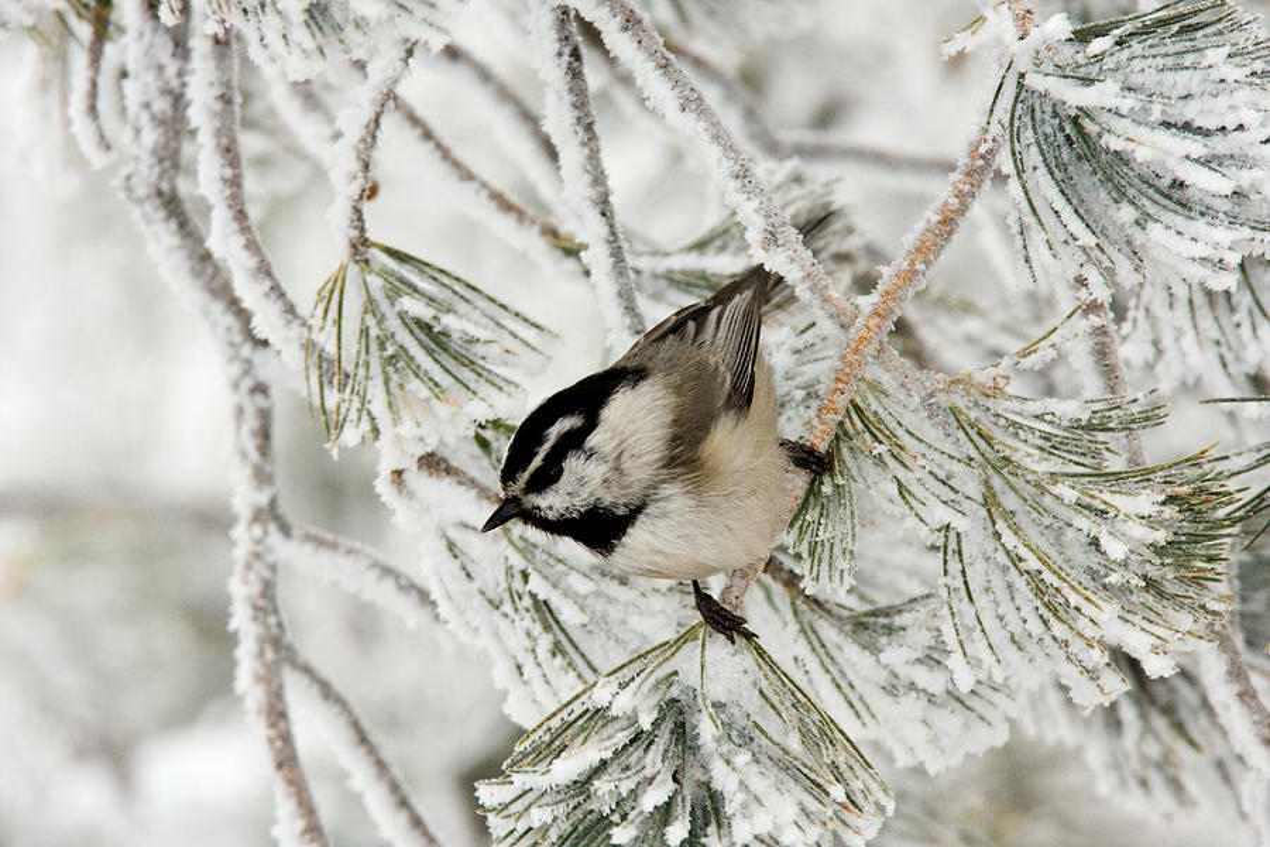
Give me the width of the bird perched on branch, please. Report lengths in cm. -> 6.2 centimetres wide.
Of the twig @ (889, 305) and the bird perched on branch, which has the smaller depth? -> The twig is closer.
